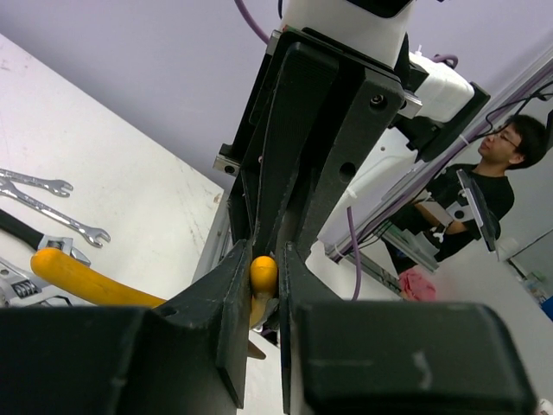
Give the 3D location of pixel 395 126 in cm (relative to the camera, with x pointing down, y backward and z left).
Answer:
(-12.5, -49.2, -17.0)

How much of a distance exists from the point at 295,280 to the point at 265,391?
0.414 meters

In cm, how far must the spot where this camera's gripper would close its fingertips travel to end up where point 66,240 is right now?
35.5

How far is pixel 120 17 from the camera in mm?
643

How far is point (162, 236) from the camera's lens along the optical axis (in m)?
0.535

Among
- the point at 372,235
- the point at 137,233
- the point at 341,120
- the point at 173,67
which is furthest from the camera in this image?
the point at 372,235

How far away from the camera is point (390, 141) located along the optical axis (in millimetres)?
486

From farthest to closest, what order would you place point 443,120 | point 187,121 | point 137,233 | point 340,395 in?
point 187,121
point 137,233
point 443,120
point 340,395

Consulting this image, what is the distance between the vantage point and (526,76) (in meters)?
0.682

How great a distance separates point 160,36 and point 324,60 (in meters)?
0.645

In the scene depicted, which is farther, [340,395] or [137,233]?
[137,233]

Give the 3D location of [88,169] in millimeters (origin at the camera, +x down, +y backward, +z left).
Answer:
(-66, -525, 299)

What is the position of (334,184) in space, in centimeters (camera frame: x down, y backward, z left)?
(-1.3, -15.6, -2.6)

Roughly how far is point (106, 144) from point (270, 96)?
21.24 inches

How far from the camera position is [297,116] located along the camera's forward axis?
14.6 cm

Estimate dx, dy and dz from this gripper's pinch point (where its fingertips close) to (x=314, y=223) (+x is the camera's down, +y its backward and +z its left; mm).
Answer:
(-11, -7, -22)

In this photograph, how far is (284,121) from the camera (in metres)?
0.146

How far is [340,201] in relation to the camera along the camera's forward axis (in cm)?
48.8

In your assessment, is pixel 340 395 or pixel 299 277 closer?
pixel 340 395

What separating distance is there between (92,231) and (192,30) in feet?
1.445

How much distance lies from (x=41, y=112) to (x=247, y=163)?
0.533m

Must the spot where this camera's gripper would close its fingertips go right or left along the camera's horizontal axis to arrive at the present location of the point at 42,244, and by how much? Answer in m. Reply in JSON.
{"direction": "left", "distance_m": 0.264}

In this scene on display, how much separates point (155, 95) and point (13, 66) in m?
0.241

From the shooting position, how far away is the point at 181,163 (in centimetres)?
73.4

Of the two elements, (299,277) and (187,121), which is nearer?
(299,277)

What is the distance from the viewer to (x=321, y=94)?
5.63 inches

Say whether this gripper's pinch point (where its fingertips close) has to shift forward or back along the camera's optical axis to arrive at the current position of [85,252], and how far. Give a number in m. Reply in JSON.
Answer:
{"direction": "forward", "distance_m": 0.269}
